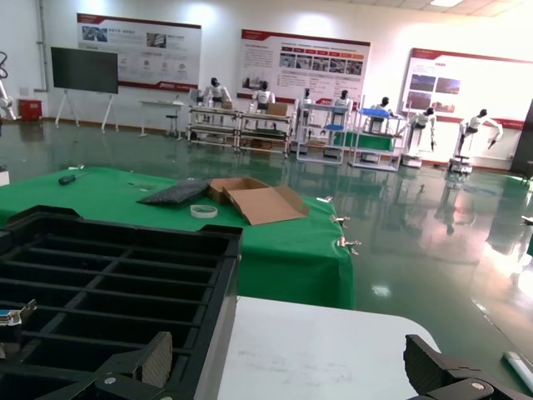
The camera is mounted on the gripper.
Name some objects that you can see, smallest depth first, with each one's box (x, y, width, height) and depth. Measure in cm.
- black plastic crate: [0, 206, 242, 194]; 37.4 cm
- green tablecloth: [0, 168, 355, 141]; 90.2 cm
- metal clamp: [336, 237, 25, 18]; 99.7 cm
- clear tape roll: [190, 205, 28, 14]; 108.8 cm
- open cardboard box: [209, 178, 101, 47]; 118.2 cm
- black screwdriver: [58, 172, 30, 14]; 123.1 cm
- white humanoid robot: [448, 109, 55, 65]; 637.0 cm
- white humanoid robot: [399, 107, 37, 61]; 650.2 cm
- wall poster board: [402, 48, 131, 81]; 655.1 cm
- white humanoid robot: [364, 97, 32, 35]; 656.6 cm
- white humanoid robot: [249, 81, 27, 33]; 663.5 cm
- black display screen: [51, 48, 67, 45]; 669.1 cm
- white humanoid robot: [291, 88, 23, 65]; 674.3 cm
- red box: [18, 99, 24, 22]; 674.8 cm
- wall poster board: [237, 30, 134, 74]; 677.1 cm
- white humanoid robot: [203, 78, 29, 47]; 681.4 cm
- wall poster board: [77, 13, 125, 79]; 692.1 cm

